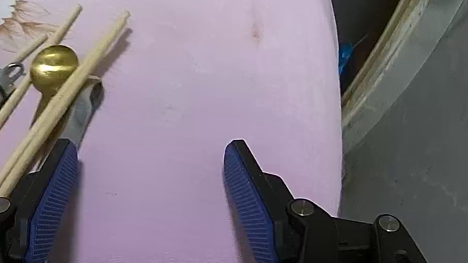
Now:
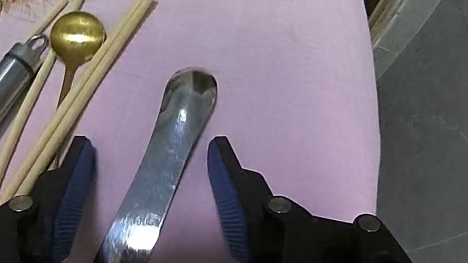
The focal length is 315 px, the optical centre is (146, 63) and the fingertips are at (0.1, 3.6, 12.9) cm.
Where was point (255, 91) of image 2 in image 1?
[211, 129]
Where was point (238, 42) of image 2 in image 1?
[200, 84]
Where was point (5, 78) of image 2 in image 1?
out of view
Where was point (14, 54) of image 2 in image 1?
out of view
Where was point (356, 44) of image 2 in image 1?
[321, 93]
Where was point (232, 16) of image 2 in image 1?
[198, 61]
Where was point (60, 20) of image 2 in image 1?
[39, 52]
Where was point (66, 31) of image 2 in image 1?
[43, 62]
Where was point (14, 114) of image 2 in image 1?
out of view
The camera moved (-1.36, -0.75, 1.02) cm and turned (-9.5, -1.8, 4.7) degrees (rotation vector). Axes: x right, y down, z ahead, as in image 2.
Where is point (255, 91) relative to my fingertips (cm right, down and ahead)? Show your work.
Same point in image 1: (211, 129)
Lens distortion: too large to triangulate
Depth by eye ≈ 14.2 cm
Right of the camera ≈ 5.1 cm
Down from the camera ≈ 1.3 cm
From the fingertips = (right, down, depth) − fingertips = (5.1, 1.3, 14.2) − (0.1, 3.6, 12.9) = (5.0, -2.3, 1.3) cm
Is that point where the fingertips would close? no
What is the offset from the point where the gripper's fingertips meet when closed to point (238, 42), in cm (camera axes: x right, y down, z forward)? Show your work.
Same point in image 1: (200, 84)
Lens distortion: too large to triangulate
Depth by eye ≈ 16.0 cm
Right of the camera = (x − centre x) × depth / focal length = (238 − 146) × 16.0 / 315 = 4.7 cm
Down from the camera = (y − centre y) × depth / focal length = (42 − 63) × 16.0 / 315 = -1.1 cm
From the fingertips = (right, down, depth) − fingertips = (4.7, -1.1, 16.0) − (0.1, 3.6, 12.9) = (4.6, -4.7, 3.1) cm
Is that point where the fingertips would close? no
